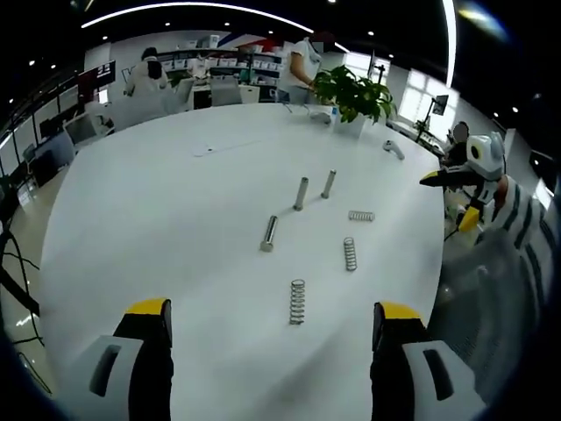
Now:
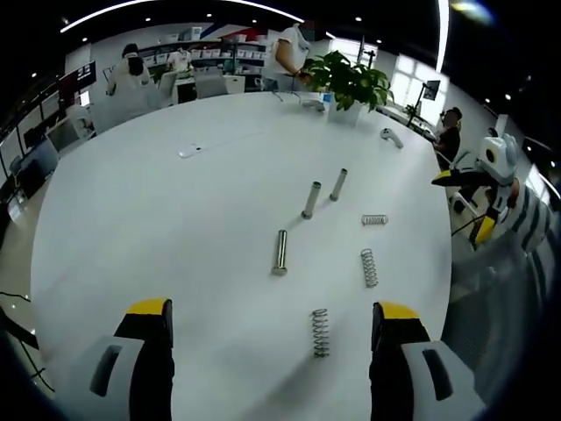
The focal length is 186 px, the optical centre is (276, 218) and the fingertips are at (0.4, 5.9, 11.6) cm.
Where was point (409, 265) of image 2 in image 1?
[393, 258]
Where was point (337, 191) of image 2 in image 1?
[327, 190]
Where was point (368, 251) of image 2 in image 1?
[350, 239]
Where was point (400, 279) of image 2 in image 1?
[381, 269]
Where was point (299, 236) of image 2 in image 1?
[288, 224]
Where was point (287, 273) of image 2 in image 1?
[273, 249]
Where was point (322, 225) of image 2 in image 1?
[311, 218]
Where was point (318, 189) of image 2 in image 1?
[306, 184]
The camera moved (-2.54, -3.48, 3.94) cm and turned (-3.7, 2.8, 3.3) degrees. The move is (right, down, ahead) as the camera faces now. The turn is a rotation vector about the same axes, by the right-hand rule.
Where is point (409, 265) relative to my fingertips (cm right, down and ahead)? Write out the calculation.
In image 1: (393, 258)
Lens distortion: too large to triangulate
Estimated depth ≈ 23.1 cm
Right of the camera ≈ 21.0 cm
Down from the camera ≈ 7.4 cm
From the fingertips = (right, down, depth) - fingertips = (21.0, 7.4, 23.1) - (0.4, 5.9, 11.6) = (20.6, 1.5, 11.5) cm
Would the fingertips close on that exact spot? no
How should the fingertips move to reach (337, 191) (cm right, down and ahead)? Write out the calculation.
In image 1: (327, 190)
Lens distortion: small
Corrected for the turn = (327, 190) rotated by (3.7, -2.8, -3.3) degrees = (316, 175)
Shift in x = 316 - 337 = -21 px
Pixels from centre = 316 - 276 = 40 px
Depth = (focal length * move right - pixels from centre * move ahead) / shift = (186 * (-2.54) - 40 * 3.94) / (-21) = (-472.44 - 157.6) / (-21) = -630.04 / (-21) = 30.0 cm
Right of the camera ≈ 10.2 cm
Down from the camera ≈ -4.5 cm
From the fingertips = (right, down, depth) - fingertips = (10.2, -4.5, 30.0) - (0.4, 5.9, 11.6) = (9.8, -10.4, 18.4) cm
Would the fingertips close on that exact spot? no
